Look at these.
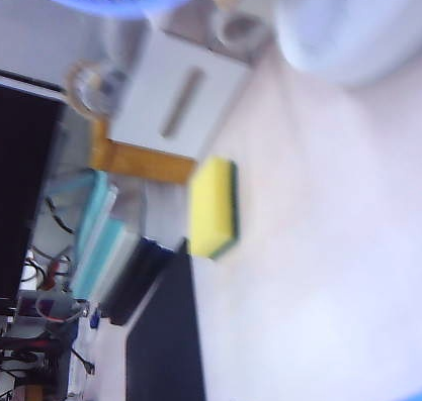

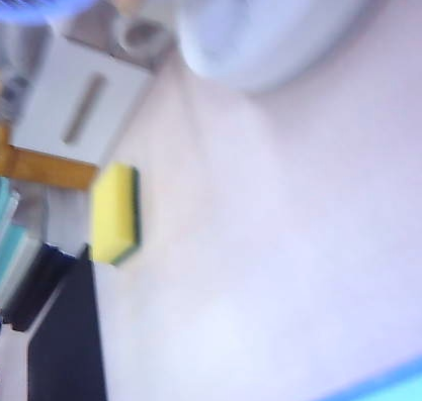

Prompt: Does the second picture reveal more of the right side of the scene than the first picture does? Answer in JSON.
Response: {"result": "yes"}

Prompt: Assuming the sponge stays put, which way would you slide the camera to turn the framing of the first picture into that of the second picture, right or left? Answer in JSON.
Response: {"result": "right"}

